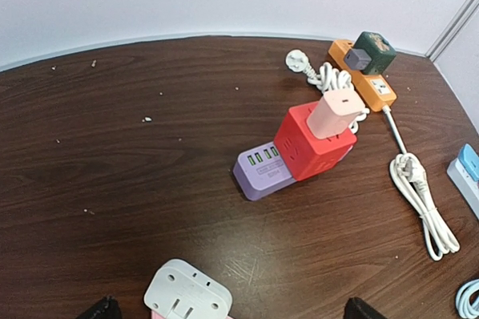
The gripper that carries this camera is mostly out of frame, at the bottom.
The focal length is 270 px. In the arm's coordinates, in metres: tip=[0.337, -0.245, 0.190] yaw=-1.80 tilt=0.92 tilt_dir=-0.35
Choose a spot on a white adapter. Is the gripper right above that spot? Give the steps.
White adapter: at (186, 296)
Where the gripper would land: (210, 310)
Gap right in the image ≈ -0.019 m
Gap up in the image ≈ 0.010 m
Image right, in the arm's axes = (cos(yaw), sin(yaw)) = (cos(-1.80), sin(-1.80)) = (-0.227, -0.974)
Image up, in the arm's axes = (-sin(yaw), cos(yaw)) = (0.974, -0.227)
Move = gap right × image right + gap up × image up = -0.019 × (-0.227, -0.974) + 0.010 × (0.974, -0.227) = (0.014, 0.016) m
Goal = tip + move = (0.337, -0.245) + (0.014, 0.016) = (0.351, -0.229) m
Length of the move = √(0.014² + 0.016²) = 0.021 m
Lined up (within 0.02 m)? 0.021 ≥ 0.02, so no
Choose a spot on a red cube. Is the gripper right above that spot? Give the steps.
Red cube: at (308, 155)
Where the gripper would land: (210, 310)
Gap right in the image ≈ 0.091 m
Gap up in the image ≈ 0.140 m
Image right, in the arm's axes = (cos(yaw), sin(yaw)) = (cos(-1.80), sin(-1.80)) = (-0.227, -0.974)
Image up, in the arm's axes = (-sin(yaw), cos(yaw)) = (0.974, -0.227)
Move = gap right × image right + gap up × image up = 0.091 × (-0.227, -0.974) + 0.140 × (0.974, -0.227) = (0.116, -0.120) m
Goal = tip + move = (0.337, -0.245) + (0.116, -0.120) = (0.453, -0.365) m
Length of the move = √(0.116² + (-0.120)²) = 0.167 m
Lined up (within 0.02 m)? 0.167 ≥ 0.02, so no
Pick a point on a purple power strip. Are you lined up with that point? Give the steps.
Purple power strip: at (260, 171)
Where the gripper would land: (210, 310)
Gap right in the image ≈ 0.054 m
Gap up in the image ≈ 0.145 m
Image right, in the arm's axes = (cos(yaw), sin(yaw)) = (cos(-1.80), sin(-1.80)) = (-0.227, -0.974)
Image up, in the arm's axes = (-sin(yaw), cos(yaw)) = (0.974, -0.227)
Move = gap right × image right + gap up × image up = 0.054 × (-0.227, -0.974) + 0.145 × (0.974, -0.227) = (0.129, -0.086) m
Goal = tip + move = (0.337, -0.245) + (0.129, -0.086) = (0.466, -0.331) m
Length of the move = √(0.129² + (-0.086)²) = 0.155 m
Lined up (within 0.02 m)? 0.155 ≥ 0.02, so no
